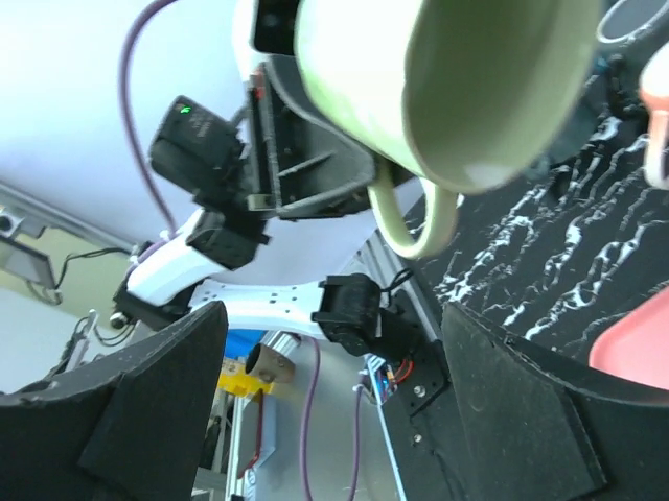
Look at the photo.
By how much should the gripper move forward to bring its tips level with the pink tray at 630,352 in cm? Round it. Format: JSON
=> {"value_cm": 7}
Does the pink tray at 630,352 appear on the left or right relative to the tool tip? Format: JSON
=> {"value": "right"}
